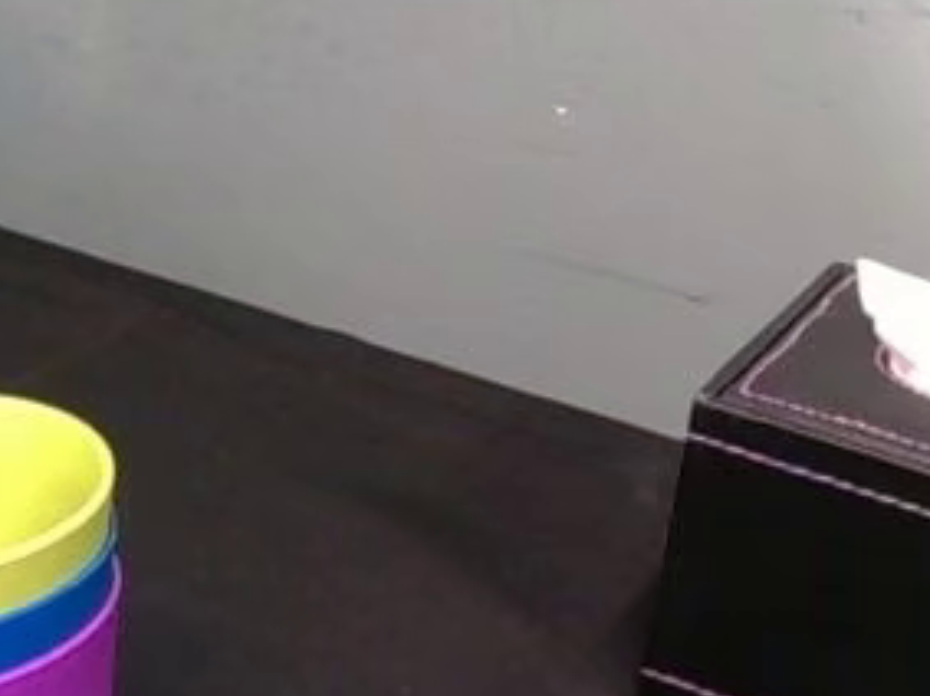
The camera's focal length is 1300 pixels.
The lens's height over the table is 9.0 in.
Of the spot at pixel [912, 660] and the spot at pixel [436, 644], the spot at pixel [436, 644] is lower.
